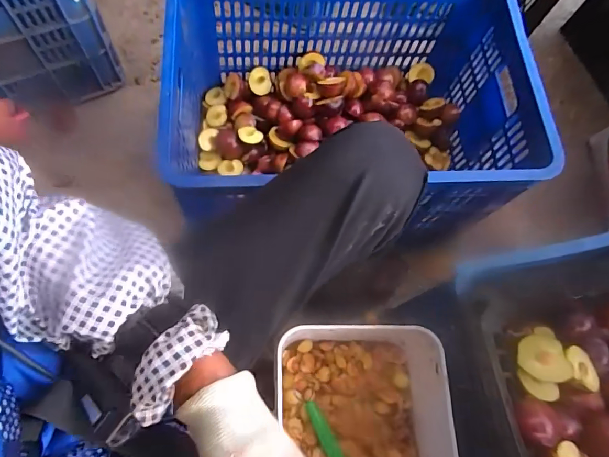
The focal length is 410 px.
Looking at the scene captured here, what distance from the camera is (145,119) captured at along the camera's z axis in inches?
35.24

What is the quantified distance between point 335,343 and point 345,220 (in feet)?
1.124

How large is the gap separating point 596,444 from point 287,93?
2.285 ft

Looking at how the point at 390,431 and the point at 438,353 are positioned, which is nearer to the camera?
the point at 438,353

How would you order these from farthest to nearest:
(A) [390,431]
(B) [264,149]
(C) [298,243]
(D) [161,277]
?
(B) [264,149] → (A) [390,431] → (C) [298,243] → (D) [161,277]

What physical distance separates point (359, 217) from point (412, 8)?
52.6 cm

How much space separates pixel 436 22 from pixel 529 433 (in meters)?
0.660

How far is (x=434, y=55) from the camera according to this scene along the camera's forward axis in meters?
0.831

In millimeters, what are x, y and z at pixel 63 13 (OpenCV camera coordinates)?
(-428, -381, 705)

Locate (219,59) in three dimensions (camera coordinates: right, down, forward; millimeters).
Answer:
(-169, -330, 803)

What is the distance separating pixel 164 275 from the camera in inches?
11.78

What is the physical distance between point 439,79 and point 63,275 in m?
0.796

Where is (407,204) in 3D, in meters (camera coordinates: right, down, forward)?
(0.093, -0.021, 0.386)

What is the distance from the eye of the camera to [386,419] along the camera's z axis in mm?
614

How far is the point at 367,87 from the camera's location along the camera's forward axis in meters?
0.809

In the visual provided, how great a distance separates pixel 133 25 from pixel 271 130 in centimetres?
53.3

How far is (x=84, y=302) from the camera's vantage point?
26.5 cm

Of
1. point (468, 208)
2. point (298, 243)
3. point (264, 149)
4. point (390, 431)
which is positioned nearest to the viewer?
point (298, 243)

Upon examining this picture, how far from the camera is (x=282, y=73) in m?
0.811

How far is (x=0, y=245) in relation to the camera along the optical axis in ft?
0.768

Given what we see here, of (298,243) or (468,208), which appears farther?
(468,208)

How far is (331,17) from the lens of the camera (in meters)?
0.732

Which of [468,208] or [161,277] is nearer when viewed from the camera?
[161,277]
